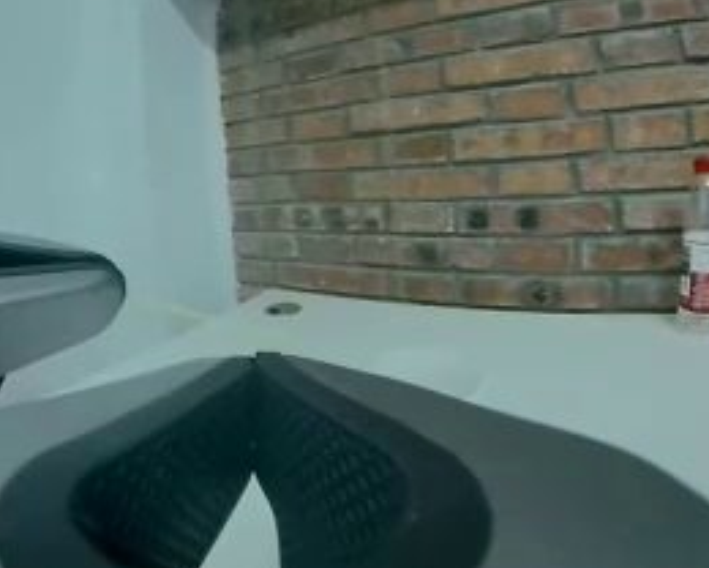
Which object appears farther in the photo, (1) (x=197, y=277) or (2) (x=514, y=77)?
(1) (x=197, y=277)

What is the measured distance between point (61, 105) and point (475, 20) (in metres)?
0.76

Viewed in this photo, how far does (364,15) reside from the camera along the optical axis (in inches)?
24.27

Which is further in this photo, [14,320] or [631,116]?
[631,116]

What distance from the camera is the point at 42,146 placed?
57.9 cm

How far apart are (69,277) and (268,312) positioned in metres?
0.61

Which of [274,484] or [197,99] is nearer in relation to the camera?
[274,484]

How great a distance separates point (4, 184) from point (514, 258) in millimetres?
864

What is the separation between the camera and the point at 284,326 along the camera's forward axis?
0.68 meters

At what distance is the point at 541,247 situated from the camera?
63.2 cm

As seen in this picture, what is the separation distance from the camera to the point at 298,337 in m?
0.64

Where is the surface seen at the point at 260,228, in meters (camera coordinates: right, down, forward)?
(-0.193, -0.112, 0.833)

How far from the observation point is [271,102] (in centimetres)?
73.8

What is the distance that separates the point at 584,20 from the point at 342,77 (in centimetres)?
40.5

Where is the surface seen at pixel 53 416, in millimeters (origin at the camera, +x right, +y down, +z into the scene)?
(-56, 30, 69)

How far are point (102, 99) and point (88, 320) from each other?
748mm

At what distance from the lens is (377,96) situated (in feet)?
2.16

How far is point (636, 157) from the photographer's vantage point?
1.767 ft

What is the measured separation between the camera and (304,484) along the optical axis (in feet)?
0.32

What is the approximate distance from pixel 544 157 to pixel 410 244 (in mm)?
254

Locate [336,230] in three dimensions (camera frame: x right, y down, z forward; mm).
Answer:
(-31, -97, 762)
